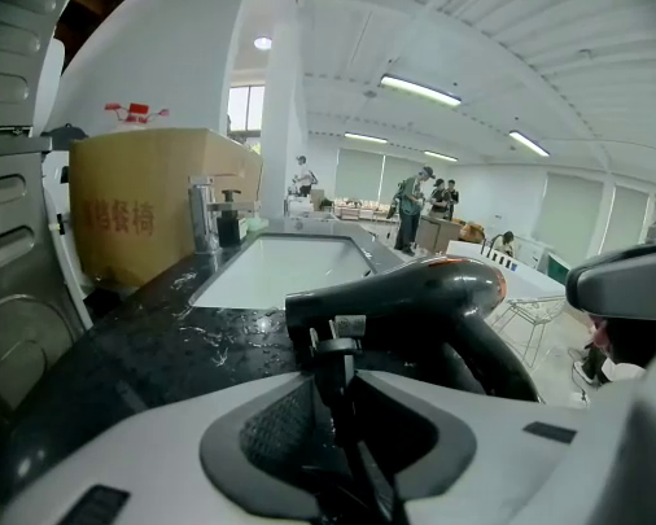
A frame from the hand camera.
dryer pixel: x=428, y=294
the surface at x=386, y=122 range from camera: 3830 mm.
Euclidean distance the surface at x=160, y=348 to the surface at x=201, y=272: 188 mm.
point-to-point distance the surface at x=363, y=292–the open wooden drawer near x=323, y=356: No open wooden drawer in view.
